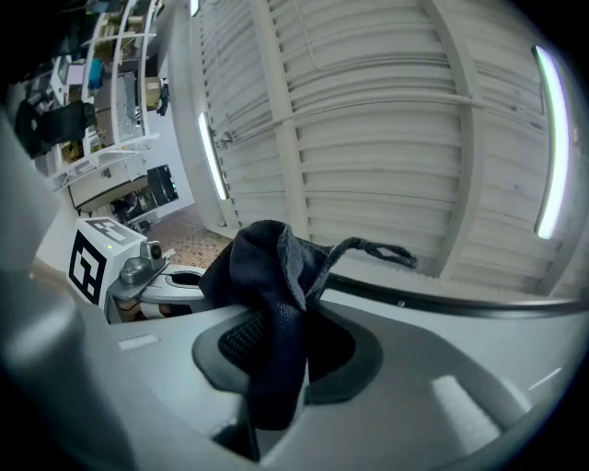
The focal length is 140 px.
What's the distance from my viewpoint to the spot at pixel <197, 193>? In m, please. approx. 2.137 meters
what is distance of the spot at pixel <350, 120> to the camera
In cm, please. approx. 83.6 centimeters
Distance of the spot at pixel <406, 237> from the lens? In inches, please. approx. 38.9 inches
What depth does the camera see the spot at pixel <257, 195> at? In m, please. approx. 1.790 meters
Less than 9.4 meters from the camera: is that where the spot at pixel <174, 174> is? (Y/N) Y
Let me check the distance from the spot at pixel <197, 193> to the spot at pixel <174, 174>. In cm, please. approx. 426.6 centimeters
